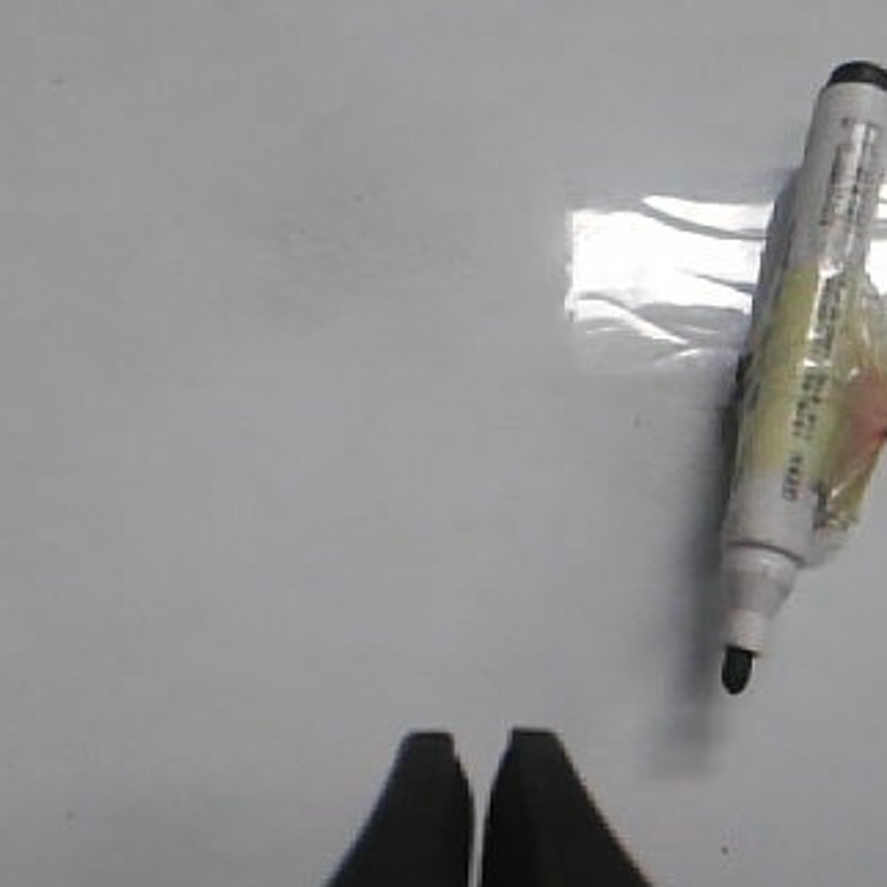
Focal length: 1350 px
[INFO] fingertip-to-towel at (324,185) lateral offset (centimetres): no towel in this image
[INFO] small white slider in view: 0
